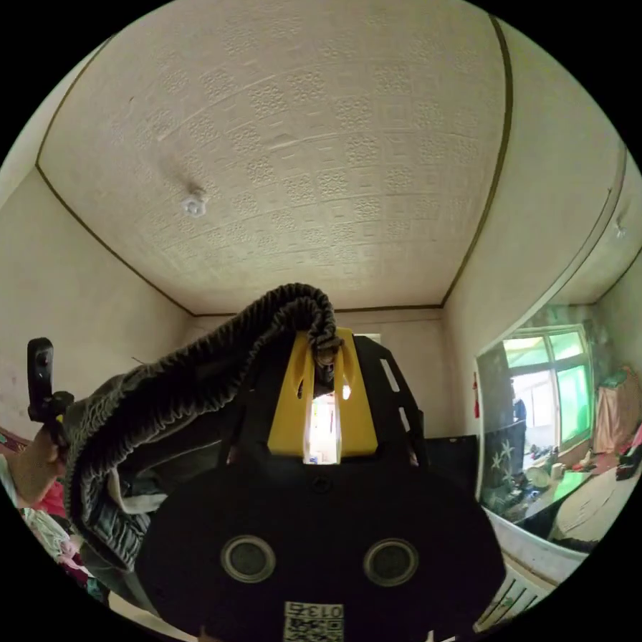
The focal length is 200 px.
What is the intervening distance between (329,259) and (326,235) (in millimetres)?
242

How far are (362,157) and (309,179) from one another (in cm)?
30.4

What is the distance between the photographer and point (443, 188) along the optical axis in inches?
35.01

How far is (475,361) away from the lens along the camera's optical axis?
1311 mm

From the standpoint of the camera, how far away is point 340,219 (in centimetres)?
120.2

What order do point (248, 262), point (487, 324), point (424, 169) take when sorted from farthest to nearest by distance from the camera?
1. point (248, 262)
2. point (487, 324)
3. point (424, 169)

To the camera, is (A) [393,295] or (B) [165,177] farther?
(A) [393,295]

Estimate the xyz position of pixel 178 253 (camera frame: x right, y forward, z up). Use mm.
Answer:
(-1238, 1445, 605)

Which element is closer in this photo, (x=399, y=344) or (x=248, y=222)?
(x=248, y=222)

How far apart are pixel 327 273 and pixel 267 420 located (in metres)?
1.707

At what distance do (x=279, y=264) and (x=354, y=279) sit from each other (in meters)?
0.665

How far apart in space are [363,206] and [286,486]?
1315 mm

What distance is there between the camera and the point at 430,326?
6.530ft

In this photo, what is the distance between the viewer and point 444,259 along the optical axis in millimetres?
1416

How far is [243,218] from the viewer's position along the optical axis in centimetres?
119.3

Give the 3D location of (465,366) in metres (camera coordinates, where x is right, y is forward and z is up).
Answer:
(1.291, 1.492, -0.390)

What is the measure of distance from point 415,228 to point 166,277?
2.350m

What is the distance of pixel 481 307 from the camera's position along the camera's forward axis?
124.3 cm

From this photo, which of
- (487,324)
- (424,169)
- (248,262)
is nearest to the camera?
(424,169)

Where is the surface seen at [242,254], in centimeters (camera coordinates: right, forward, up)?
(-63.2, 150.8, 54.6)

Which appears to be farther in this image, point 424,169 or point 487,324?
point 487,324

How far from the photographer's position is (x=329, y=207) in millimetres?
1121

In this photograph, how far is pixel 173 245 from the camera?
1.358m
